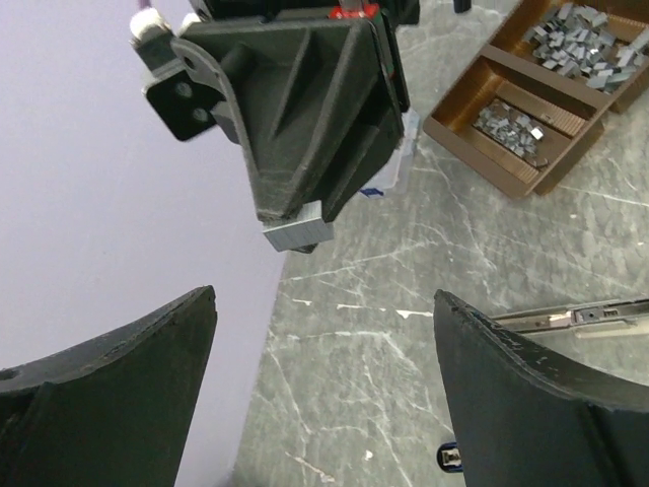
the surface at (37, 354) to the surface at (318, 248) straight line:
41.1cm
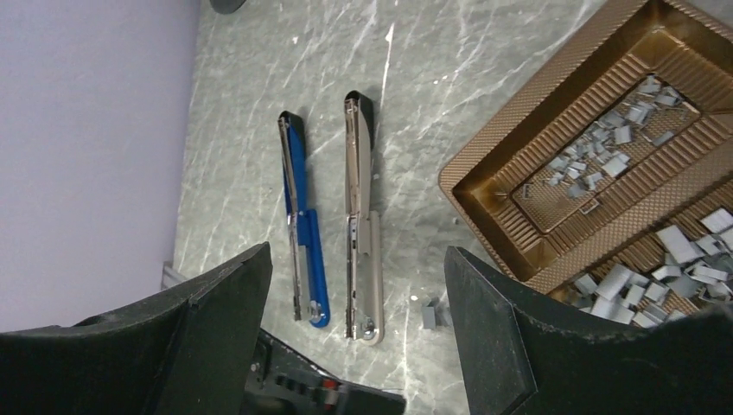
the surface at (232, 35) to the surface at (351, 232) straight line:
45.9cm
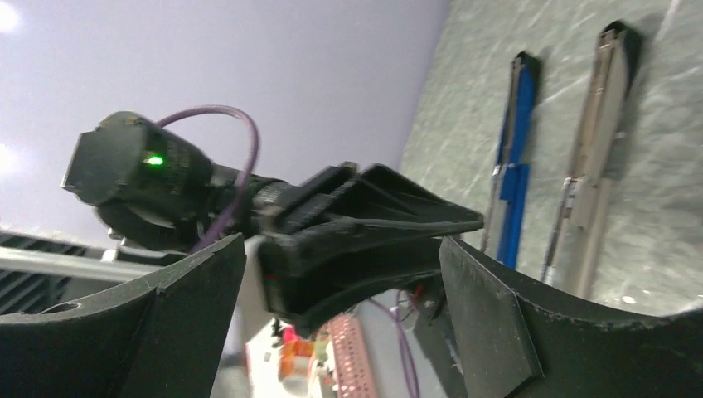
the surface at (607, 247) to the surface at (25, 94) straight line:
96.9cm
